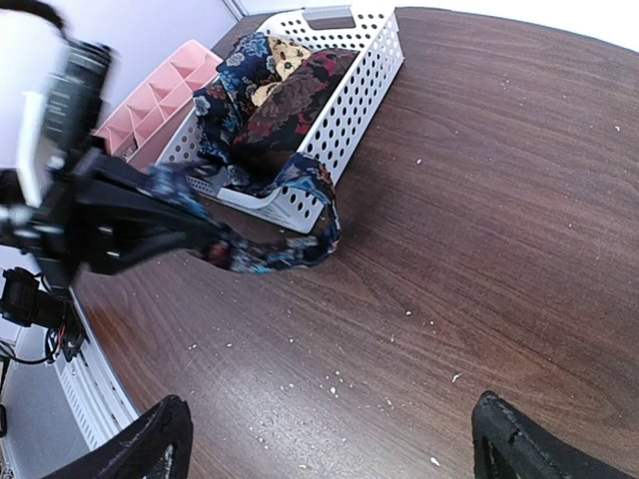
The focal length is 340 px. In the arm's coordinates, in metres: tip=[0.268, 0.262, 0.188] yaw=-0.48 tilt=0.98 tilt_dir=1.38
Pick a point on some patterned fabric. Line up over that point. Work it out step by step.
Patterned fabric: at (247, 69)
Spot straight below the gripper: (418, 407)
Offset right in the picture ≈ -0.140 m
Offset up in the picture ≈ 0.379 m
Picture right, in the arm's axes = (cos(yaw), sin(yaw)) = (cos(-0.48), sin(-0.48)) = (0.887, -0.462)
Picture up, in the arm's axes = (-sin(yaw), cos(yaw)) = (0.462, 0.887)
Move = offset right × picture right + offset up × picture up = -0.140 × (0.887, -0.462) + 0.379 × (0.462, 0.887) = (0.051, 0.401) m
Goal = tip + move = (0.268, 0.262) + (0.051, 0.401) = (0.319, 0.663) m
Length of the move = √(0.051² + 0.401²) = 0.404 m
Already lined up (within 0.02 m)? 0.404 ≥ 0.02, so no
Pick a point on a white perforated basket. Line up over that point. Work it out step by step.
White perforated basket: at (333, 137)
Spot straight below the gripper: (418, 407)
Offset right in the picture ≈ -0.041 m
Offset up in the picture ≈ 0.240 m
Picture right, in the arm's axes = (cos(yaw), sin(yaw)) = (cos(-0.48), sin(-0.48)) = (0.887, -0.462)
Picture up, in the arm's axes = (-sin(yaw), cos(yaw)) = (0.462, 0.887)
Move = offset right × picture right + offset up × picture up = -0.041 × (0.887, -0.462) + 0.240 × (0.462, 0.887) = (0.075, 0.232) m
Goal = tip + move = (0.268, 0.262) + (0.075, 0.232) = (0.343, 0.494) m
Length of the move = √(0.075² + 0.232²) = 0.244 m
Already lined up (within 0.02 m)? 0.244 ≥ 0.02, so no
